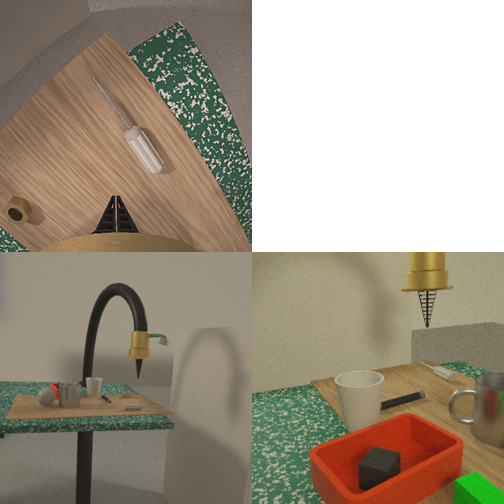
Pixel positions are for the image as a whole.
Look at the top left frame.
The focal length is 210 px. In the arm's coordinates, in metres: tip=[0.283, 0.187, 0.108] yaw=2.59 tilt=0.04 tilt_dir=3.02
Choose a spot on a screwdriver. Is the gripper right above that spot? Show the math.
Screwdriver: pixel (137, 139)
Going straight down, the gripper lands at: (111, 148)
Error right in the picture ≈ 0.030 m
Error up in the picture ≈ 0.017 m
Picture right, in the arm's axes = (cos(yaw), sin(yaw)) = (cos(2.59), sin(2.59)) = (-0.852, 0.524)
Picture up, in the arm's axes = (-sin(yaw), cos(yaw)) = (-0.524, -0.852)
Move = error right × picture right + error up × picture up = 0.030 × (-0.852, 0.524) + 0.017 × (-0.524, -0.852) = (-0.034, 0.001) m
New position = tip + move = (0.283, 0.187) + (-0.034, 0.001) = (0.249, 0.188) m
Length of the move = √((-0.034)² + 0.001²) = 0.034 m
Lined up (within 0.02 m)? 0.034 ≥ 0.02, so no
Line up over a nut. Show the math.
Nut: pixel (15, 214)
Going straight down, the gripper lands at: (111, 148)
Error right in the picture ≈ -0.157 m
Error up in the picture ≈ -0.104 m
Picture right, in the arm's axes = (cos(yaw), sin(yaw)) = (cos(2.59), sin(2.59)) = (-0.852, 0.524)
Picture up, in the arm's axes = (-sin(yaw), cos(yaw)) = (-0.524, -0.852)
Move = error right × picture right + error up × picture up = -0.157 × (-0.852, 0.524) + (-0.104) × (-0.524, -0.852) = (0.188, 0.006) m
New position = tip + move = (0.283, 0.187) + (0.188, 0.006) = (0.471, 0.193) m
Length of the move = √(0.188² + 0.006²) = 0.188 m
Lined up before the move (within 0.02 m)? 0.188 ≥ 0.02, so no
